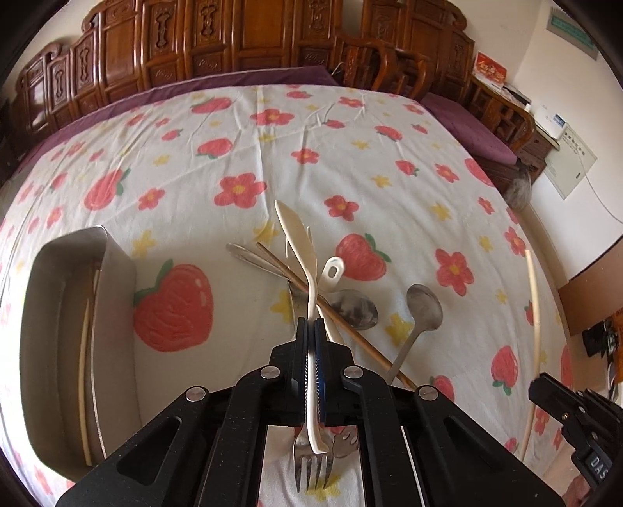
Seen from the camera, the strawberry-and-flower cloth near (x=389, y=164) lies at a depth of 30.4 centimetres.
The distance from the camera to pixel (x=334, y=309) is 17.8 centimetres.
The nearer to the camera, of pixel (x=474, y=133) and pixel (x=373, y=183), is pixel (x=373, y=183).
